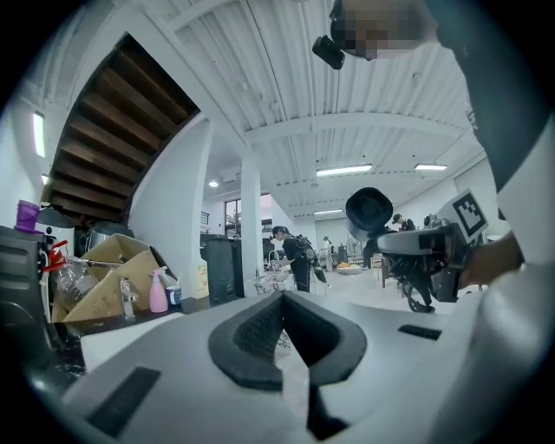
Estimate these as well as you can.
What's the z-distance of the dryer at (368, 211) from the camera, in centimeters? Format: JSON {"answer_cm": 19.7}
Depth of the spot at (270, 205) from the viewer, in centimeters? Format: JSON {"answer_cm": 505.0}
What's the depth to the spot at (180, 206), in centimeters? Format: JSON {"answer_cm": 106.9}
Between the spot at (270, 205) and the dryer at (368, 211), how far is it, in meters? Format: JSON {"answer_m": 4.925}
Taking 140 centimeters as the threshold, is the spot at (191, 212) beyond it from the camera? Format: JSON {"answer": false}
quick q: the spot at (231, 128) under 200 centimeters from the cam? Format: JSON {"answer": true}
